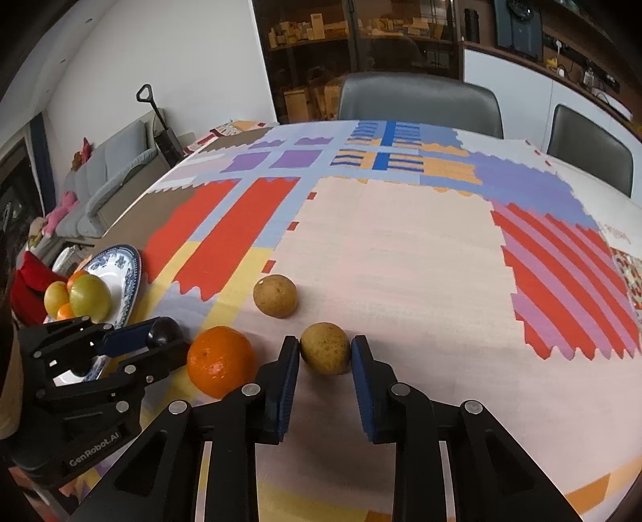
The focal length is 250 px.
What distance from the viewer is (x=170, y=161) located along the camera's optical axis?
1.432m

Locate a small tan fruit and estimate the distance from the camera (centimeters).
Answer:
[326, 353], 10.9 centimeters

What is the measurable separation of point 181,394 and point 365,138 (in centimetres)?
39.8

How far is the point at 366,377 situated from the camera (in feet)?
0.277

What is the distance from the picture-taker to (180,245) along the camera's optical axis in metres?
0.224

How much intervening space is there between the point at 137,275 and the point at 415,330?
23.8 cm

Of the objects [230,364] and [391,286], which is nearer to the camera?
[230,364]

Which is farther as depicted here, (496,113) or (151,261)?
(496,113)

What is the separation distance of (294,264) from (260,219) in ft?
0.245

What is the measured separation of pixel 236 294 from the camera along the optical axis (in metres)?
0.172

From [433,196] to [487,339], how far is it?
153 mm

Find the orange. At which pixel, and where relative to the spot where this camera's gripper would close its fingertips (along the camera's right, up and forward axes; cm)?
[222,360], offset (-5.0, -0.3, -2.4)

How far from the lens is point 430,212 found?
0.206 metres

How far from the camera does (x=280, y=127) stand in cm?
45.2

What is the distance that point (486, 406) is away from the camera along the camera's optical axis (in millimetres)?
100

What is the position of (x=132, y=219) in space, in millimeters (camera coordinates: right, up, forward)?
(-308, 92, 299)

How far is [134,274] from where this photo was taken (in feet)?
0.617

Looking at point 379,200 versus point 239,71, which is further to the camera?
point 239,71

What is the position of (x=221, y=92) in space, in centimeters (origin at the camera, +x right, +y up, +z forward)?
(-66.8, 118.3, 116.2)
